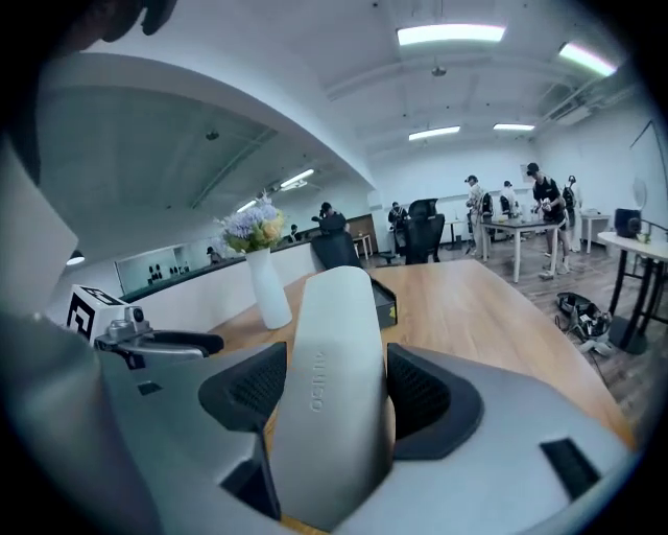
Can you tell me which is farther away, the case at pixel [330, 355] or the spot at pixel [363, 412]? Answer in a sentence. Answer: Between the case at pixel [330, 355] and the spot at pixel [363, 412], the more distant from the lens is the case at pixel [330, 355].
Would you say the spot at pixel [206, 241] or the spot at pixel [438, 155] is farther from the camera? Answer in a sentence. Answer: When the spot at pixel [206, 241] and the spot at pixel [438, 155] are compared by camera distance, the farther is the spot at pixel [206, 241].
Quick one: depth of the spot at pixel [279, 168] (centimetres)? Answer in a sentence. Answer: The spot at pixel [279, 168] appears at a camera distance of 412 centimetres.
